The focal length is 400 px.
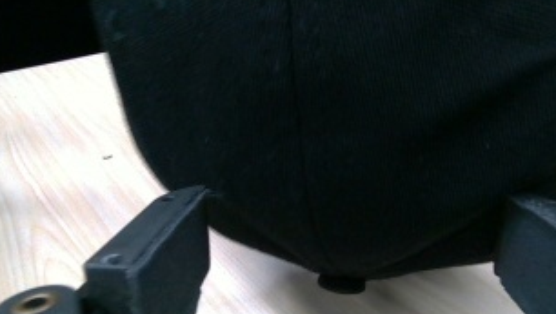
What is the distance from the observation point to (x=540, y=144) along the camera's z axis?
3.37 inches

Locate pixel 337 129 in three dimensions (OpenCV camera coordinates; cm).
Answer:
(1.5, -0.7, 10.1)

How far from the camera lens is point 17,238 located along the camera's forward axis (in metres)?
0.275

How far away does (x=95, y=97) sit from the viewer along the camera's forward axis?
47.1 cm

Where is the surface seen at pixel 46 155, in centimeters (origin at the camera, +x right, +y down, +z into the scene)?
(-20.3, -0.1, 36.7)

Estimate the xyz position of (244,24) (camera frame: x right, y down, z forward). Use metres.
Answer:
(-0.008, -0.032, 0.098)

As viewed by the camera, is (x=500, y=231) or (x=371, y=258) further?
(x=371, y=258)

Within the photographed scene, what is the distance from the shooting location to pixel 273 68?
0.098 metres

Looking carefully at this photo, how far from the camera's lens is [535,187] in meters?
0.088

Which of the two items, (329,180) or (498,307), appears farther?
(498,307)

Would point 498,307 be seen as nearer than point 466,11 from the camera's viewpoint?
No

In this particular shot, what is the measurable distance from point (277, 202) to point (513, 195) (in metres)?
0.063

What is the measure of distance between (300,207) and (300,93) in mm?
34

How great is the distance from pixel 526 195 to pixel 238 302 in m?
0.169

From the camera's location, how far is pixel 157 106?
0.128m

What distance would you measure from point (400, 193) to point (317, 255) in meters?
0.036

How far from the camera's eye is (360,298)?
0.212 m

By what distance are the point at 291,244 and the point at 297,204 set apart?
2.0 centimetres

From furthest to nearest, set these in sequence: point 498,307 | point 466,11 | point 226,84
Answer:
point 498,307
point 226,84
point 466,11

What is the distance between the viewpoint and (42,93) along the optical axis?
0.487 metres

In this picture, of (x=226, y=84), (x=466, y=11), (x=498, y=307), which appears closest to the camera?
(x=466, y=11)

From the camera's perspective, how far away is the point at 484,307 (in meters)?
0.201

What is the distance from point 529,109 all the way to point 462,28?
1.07 inches
